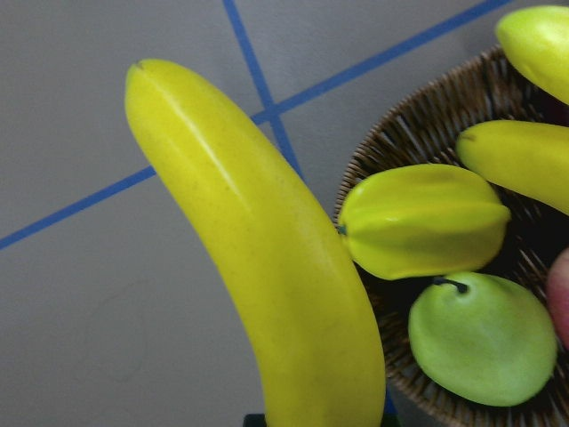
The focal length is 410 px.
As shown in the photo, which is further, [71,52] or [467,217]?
[71,52]

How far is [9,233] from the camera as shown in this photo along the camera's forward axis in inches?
17.04

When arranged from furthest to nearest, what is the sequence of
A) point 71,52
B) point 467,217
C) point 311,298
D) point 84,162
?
point 71,52 → point 84,162 → point 467,217 → point 311,298

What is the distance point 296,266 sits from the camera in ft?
0.373

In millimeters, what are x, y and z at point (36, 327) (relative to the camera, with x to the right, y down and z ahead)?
(-251, 117, 414)

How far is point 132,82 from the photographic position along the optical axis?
5.62 inches

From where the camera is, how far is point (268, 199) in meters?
0.117

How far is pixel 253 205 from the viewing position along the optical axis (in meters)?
0.115

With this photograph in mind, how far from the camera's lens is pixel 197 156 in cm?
12.2

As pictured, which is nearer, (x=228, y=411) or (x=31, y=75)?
(x=228, y=411)

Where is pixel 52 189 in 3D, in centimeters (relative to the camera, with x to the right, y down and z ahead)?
(-24.4, -2.4, 43.0)

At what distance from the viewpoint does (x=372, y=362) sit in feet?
0.392

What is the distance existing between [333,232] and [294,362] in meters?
0.039

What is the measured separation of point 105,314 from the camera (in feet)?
1.292

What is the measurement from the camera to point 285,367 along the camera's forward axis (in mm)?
115

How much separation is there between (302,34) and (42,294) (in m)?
0.366

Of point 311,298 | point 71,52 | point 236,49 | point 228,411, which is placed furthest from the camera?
point 71,52

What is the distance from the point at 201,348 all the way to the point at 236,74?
0.837 feet

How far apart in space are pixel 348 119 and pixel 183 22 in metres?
0.204

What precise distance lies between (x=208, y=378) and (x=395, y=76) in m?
0.305

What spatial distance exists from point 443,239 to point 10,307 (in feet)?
1.426

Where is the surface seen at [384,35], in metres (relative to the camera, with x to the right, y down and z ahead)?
(0.086, -0.153, 0.355)

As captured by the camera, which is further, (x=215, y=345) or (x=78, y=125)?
(x=78, y=125)
